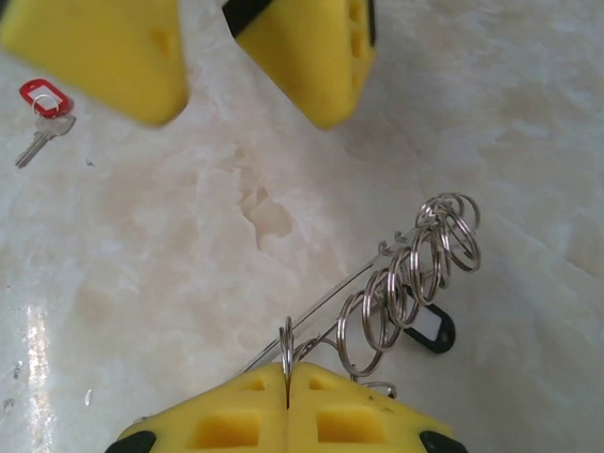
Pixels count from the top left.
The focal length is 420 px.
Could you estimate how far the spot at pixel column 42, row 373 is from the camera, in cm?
21.0 cm
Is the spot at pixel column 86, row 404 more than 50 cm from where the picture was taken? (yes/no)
no
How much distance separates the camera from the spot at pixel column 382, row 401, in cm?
7.3 cm
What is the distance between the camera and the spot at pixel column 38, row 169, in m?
0.275 m
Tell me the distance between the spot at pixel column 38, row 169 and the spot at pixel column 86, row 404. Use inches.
6.3 in
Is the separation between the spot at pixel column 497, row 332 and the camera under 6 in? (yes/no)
no
